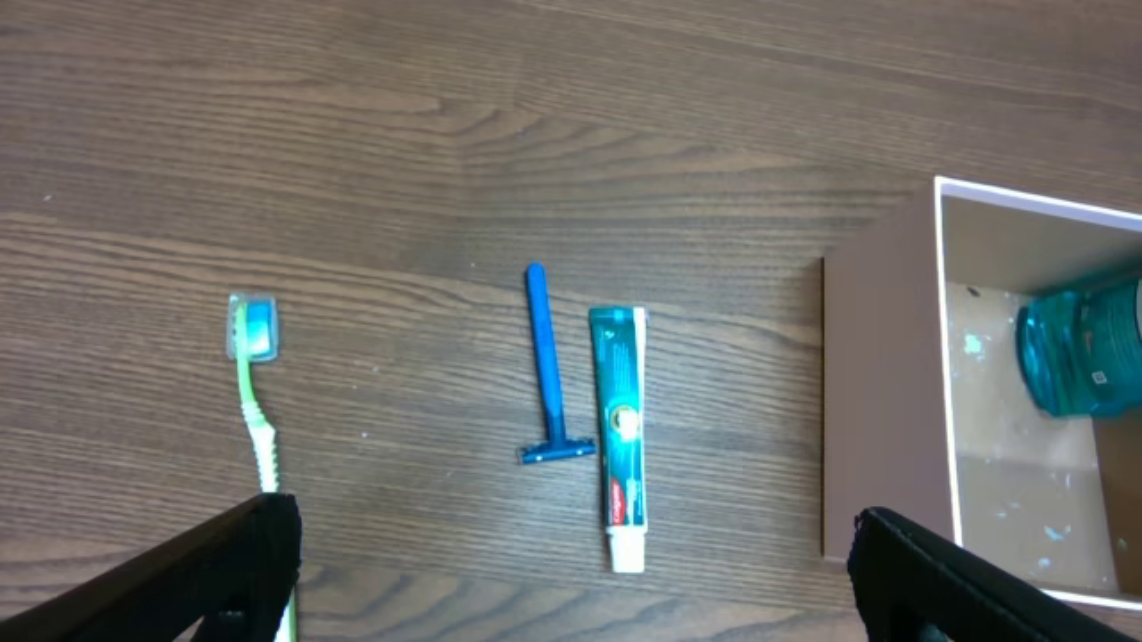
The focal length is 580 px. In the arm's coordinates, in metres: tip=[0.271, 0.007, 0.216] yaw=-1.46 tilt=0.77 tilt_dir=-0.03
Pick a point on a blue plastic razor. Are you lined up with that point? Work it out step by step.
Blue plastic razor: pixel (557, 448)
Spot straight below the gripper: (513, 511)
Offset right in the image: about 0.023 m
Offset up in the image: about 0.033 m
Image right, in the arm's axes = (cos(yaw), sin(yaw)) = (cos(-1.46), sin(-1.46)) = (0.111, -0.994)
Image up, in the arm's axes = (-sin(yaw), cos(yaw)) = (0.994, 0.111)
Move = offset right * image right + offset up * image up = 0.023 * (0.111, -0.994) + 0.033 * (0.994, 0.111) = (0.035, -0.019) m
Goal = tip + move = (0.271, 0.007) + (0.035, -0.019) = (0.306, -0.012) m
Distance to move = sqrt(0.035^2 + (-0.019)^2) = 0.040 m
Lined up (within 0.02 m)? 0.040 >= 0.02, so no
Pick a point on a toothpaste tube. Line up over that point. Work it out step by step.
Toothpaste tube: pixel (616, 321)
Spot straight below the gripper: (513, 511)
Offset right in the image: about 0.055 m
Offset up in the image: about 0.106 m
Image right, in the arm's axes = (cos(yaw), sin(yaw)) = (cos(-1.46), sin(-1.46)) = (0.111, -0.994)
Image up, in the arm's axes = (-sin(yaw), cos(yaw)) = (0.994, 0.111)
Move = offset right * image right + offset up * image up = 0.055 * (0.111, -0.994) + 0.106 * (0.994, 0.111) = (0.111, -0.043) m
Goal = tip + move = (0.271, 0.007) + (0.111, -0.043) = (0.382, -0.036) m
Distance to move = sqrt(0.111^2 + (-0.043)^2) = 0.119 m
Already lined up (within 0.02 m)? 0.119 >= 0.02, so no
